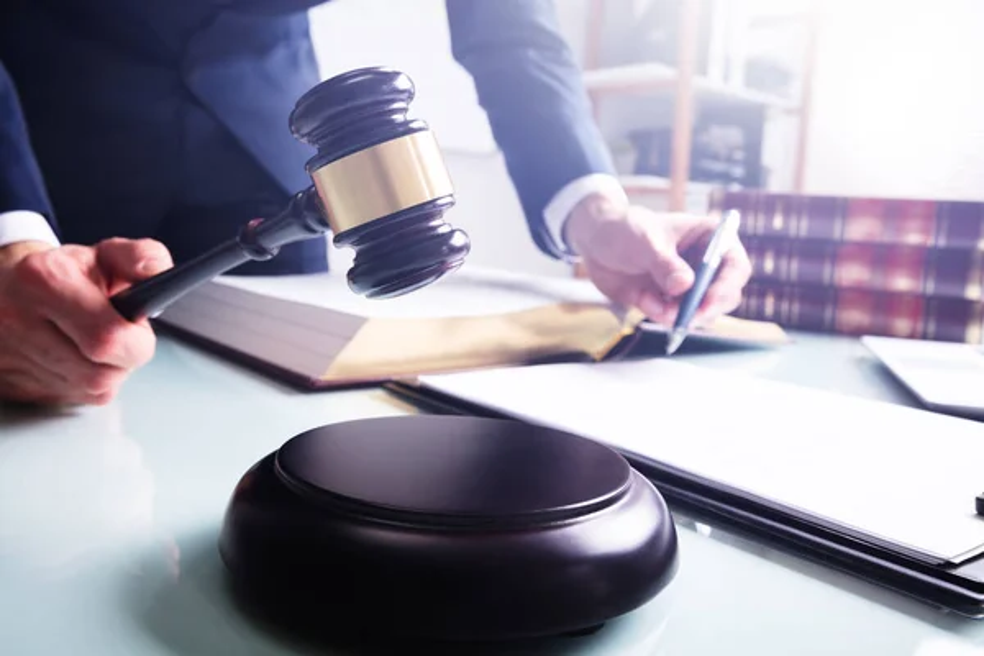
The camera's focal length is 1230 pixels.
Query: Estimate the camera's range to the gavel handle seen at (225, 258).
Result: It's 48.7 centimetres away.
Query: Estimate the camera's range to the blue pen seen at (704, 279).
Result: It's 66.7 centimetres away.
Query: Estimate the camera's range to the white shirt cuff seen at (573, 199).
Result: It's 81.2 centimetres away.
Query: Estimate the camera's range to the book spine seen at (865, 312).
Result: It's 82.8 centimetres away.
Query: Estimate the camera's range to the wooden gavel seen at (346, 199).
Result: It's 43.5 centimetres away.
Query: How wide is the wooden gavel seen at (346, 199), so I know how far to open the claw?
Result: Close to 7.7 centimetres.
